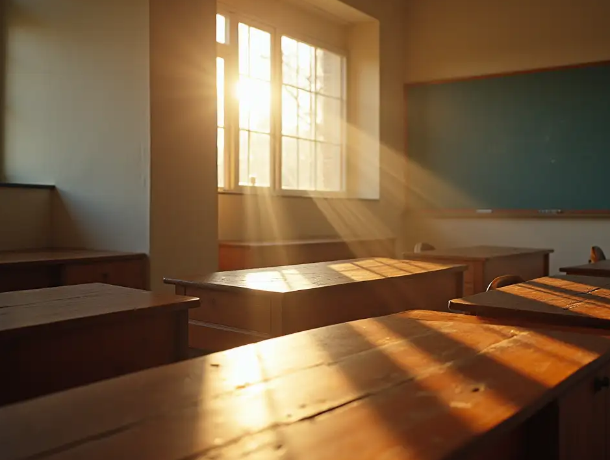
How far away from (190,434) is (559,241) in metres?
6.01

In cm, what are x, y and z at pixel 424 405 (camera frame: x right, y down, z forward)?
(18, 27, 98)

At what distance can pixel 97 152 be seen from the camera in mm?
4206

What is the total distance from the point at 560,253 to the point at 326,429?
5899 mm

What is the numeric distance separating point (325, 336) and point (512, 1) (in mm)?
6012

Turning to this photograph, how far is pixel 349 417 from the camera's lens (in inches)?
36.4

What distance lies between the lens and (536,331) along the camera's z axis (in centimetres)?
158

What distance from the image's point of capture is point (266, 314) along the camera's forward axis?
2301 mm

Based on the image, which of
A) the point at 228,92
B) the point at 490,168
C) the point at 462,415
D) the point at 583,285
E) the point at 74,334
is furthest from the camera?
the point at 490,168

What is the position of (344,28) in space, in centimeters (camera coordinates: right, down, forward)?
(43, -217, 687)

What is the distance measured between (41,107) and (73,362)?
3.18m

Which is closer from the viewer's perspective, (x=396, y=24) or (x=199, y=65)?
(x=199, y=65)

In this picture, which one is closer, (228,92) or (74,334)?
(74,334)

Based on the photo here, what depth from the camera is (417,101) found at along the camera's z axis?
708 centimetres

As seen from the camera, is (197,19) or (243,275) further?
(197,19)

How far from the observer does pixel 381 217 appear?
6.82m

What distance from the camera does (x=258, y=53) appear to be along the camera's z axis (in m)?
5.75

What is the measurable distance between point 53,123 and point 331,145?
313 cm

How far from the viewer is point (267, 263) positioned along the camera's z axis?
472 cm

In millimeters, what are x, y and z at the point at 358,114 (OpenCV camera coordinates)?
(577, -1246, 6909)

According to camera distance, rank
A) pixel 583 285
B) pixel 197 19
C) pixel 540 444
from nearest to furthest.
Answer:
pixel 540 444 < pixel 583 285 < pixel 197 19

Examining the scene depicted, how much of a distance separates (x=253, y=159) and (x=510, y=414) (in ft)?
16.0

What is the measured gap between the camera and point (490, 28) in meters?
6.62
